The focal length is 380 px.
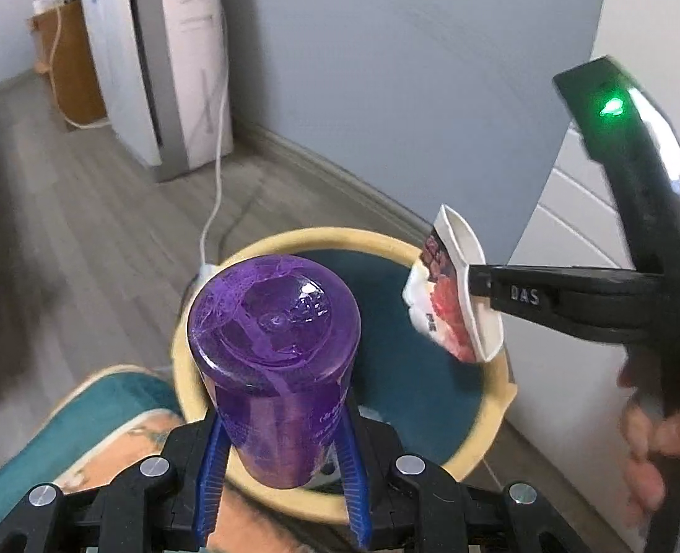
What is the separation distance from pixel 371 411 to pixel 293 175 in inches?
24.24

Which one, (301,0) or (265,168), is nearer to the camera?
(301,0)

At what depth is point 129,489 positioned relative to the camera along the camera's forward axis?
0.059 m

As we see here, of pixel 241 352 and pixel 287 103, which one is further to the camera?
pixel 287 103

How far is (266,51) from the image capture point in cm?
75.0

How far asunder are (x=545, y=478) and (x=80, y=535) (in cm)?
60.5

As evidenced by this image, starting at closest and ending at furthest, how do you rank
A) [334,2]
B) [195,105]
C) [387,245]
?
[387,245] < [334,2] < [195,105]

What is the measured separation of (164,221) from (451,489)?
2.671ft

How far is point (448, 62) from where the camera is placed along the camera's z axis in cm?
49.6

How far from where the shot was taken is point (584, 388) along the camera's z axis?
1.255 feet

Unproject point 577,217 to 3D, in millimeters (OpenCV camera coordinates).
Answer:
(234, -59, 318)

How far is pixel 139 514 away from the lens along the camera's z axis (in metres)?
0.053

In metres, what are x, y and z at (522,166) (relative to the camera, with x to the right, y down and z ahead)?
(0.273, -0.163, 0.504)

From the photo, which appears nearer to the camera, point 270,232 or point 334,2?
point 334,2

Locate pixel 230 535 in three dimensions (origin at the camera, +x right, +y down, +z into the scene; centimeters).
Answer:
(-6.5, 16.7, 19.7)

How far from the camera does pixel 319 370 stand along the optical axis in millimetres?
69

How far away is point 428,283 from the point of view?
0.860 ft

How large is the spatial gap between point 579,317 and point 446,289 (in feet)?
0.462

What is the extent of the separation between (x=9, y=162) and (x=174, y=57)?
0.880 metres

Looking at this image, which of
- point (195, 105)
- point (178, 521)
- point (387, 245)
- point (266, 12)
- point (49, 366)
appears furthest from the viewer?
point (195, 105)

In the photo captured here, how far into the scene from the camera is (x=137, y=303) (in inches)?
23.79

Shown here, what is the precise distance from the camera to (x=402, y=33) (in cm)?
51.8

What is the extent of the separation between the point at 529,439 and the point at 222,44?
3.241 ft
